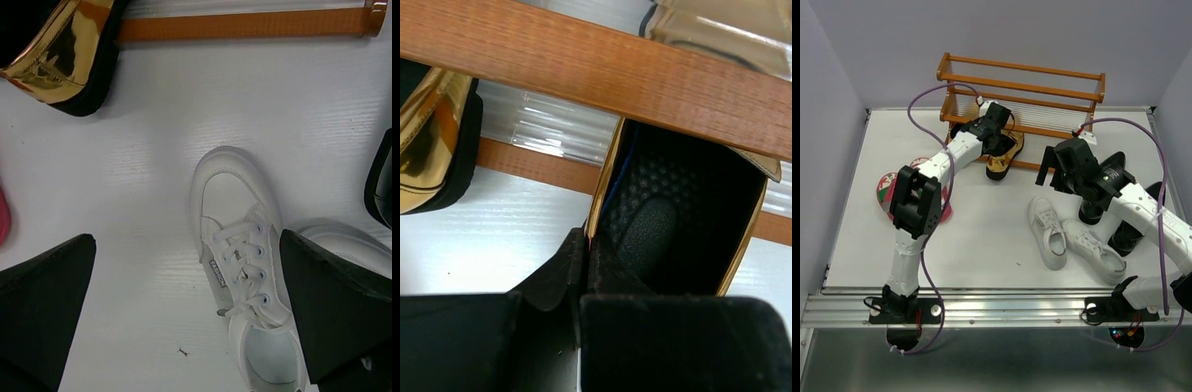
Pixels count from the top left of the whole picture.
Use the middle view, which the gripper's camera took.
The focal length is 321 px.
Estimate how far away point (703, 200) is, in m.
0.191
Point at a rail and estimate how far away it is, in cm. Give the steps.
Location: (626, 73)
Edge pixels: (596, 107), (616, 31)
Size in the image = sqrt((616 - 596)^2 + (107 - 31)^2) = 79 px
Physical size: about 1.9 cm
Distance = focal length * physical size / size in the image = 321 * 1.9 / 79 = 7.7 cm
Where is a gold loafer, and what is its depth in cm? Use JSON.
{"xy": [682, 203], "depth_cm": 19.1}
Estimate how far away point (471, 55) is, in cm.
7.9
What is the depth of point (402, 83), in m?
0.174
